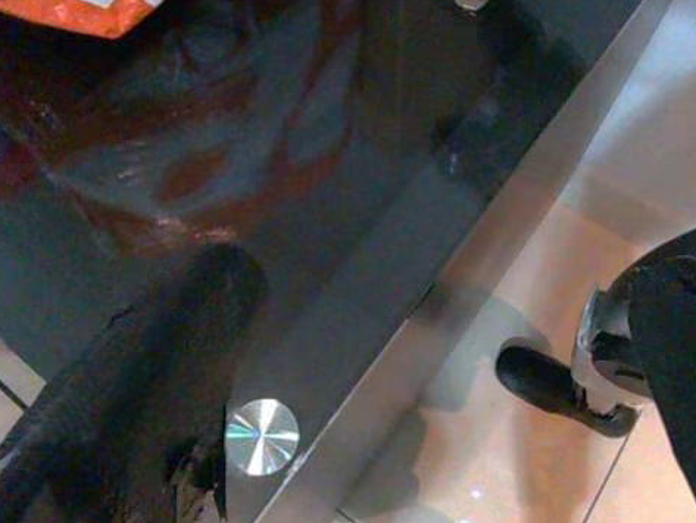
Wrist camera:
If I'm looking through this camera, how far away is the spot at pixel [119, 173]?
29.4 cm

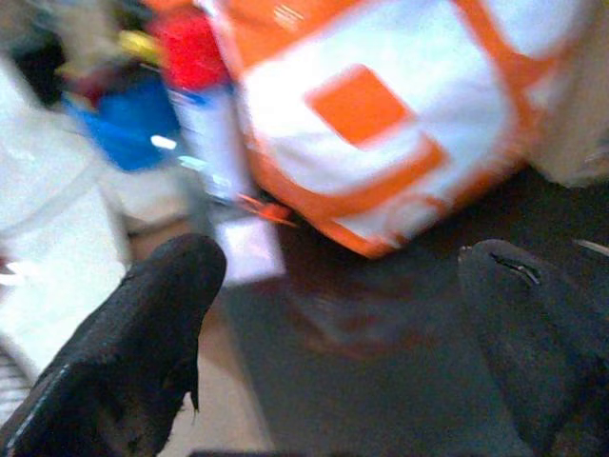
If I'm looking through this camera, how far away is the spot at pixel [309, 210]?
33.7 cm

